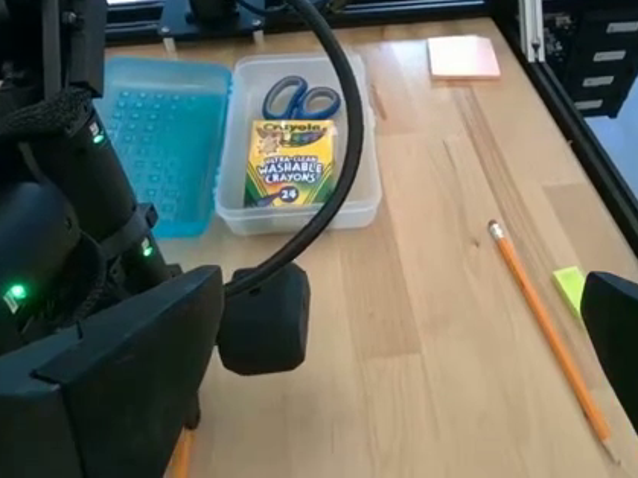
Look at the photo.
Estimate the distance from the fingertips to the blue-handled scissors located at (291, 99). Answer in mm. 428
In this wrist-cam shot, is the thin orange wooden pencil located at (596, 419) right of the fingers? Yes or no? Yes
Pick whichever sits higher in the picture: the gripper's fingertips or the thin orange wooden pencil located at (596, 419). The gripper's fingertips
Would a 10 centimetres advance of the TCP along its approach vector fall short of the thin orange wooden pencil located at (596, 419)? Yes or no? Yes
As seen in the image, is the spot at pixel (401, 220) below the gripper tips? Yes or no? No
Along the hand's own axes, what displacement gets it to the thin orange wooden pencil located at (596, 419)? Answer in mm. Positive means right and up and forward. (138, -174, 148)
